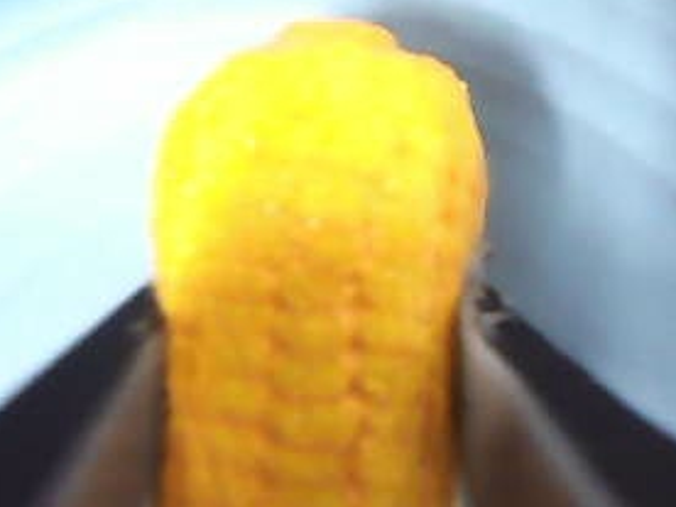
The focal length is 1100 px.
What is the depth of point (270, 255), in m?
0.11
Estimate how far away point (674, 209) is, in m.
0.14
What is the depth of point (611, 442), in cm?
9.3
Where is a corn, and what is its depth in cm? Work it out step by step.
Pixel: (319, 199)
Edges: (166, 353), (453, 355)
Size in the image = sqrt((453 - 166)^2 + (355 - 353)^2) = 287 px
Real size: about 3.0 cm
Distance from the camera = focal length * real size / size in the image = 1100 * 3.0 / 287 = 11.5 cm
